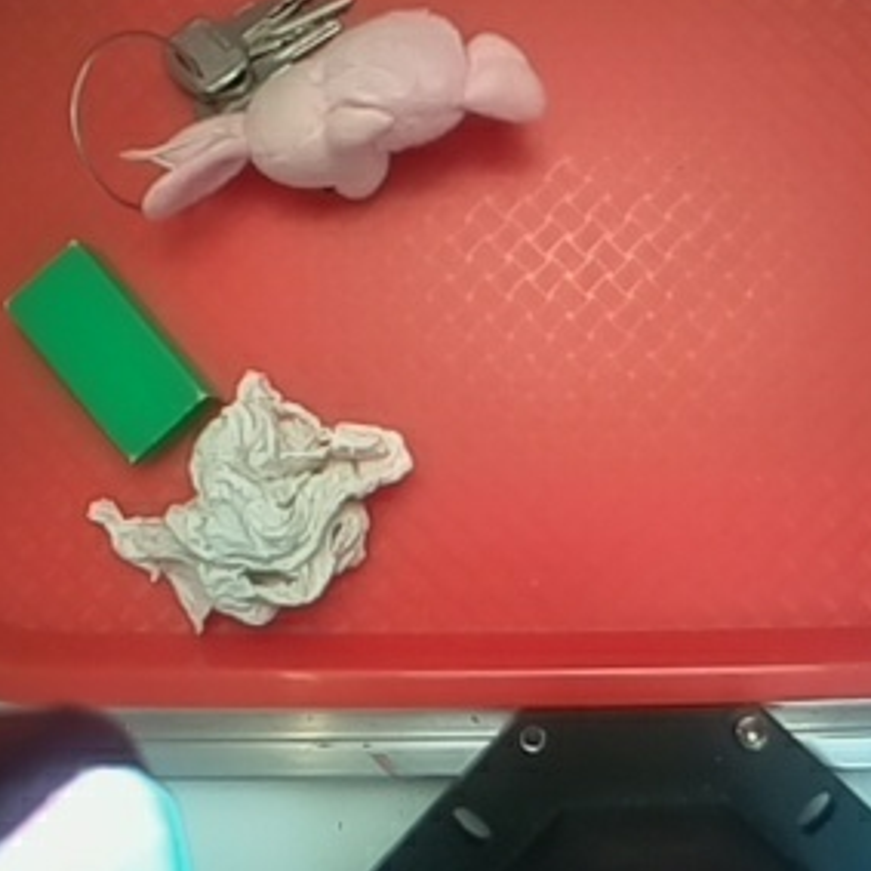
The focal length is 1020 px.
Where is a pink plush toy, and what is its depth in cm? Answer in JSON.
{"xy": [352, 109], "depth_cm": 28.0}
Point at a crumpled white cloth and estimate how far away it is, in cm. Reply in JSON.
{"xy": [260, 503], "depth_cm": 28.4}
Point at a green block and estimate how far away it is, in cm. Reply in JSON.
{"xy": [103, 346], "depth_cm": 29.1}
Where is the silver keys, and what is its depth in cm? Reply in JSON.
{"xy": [253, 35], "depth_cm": 30.6}
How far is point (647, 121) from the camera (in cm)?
31.0
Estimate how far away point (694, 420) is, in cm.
30.3
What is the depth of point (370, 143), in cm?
28.5
